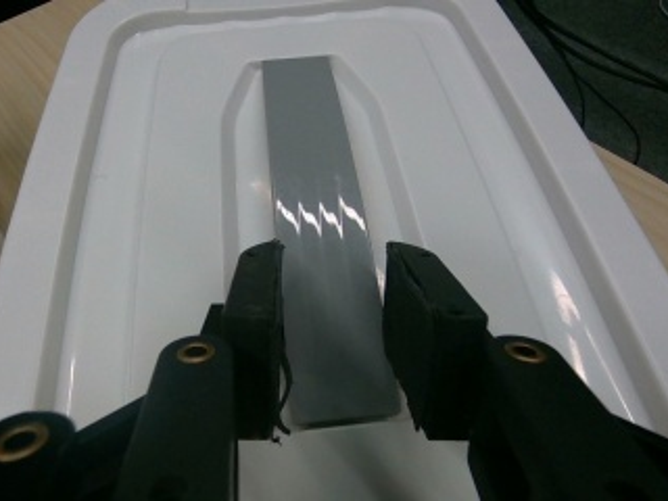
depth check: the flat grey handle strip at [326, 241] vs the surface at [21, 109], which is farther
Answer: The surface at [21, 109]
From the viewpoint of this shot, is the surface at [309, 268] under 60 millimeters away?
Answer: No
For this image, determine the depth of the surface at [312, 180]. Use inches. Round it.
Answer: 6 inches
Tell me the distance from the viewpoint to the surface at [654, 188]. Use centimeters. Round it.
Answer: 32 centimeters
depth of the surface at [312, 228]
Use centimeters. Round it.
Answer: 12 centimeters
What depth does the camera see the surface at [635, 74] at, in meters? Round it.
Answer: 1.39 meters
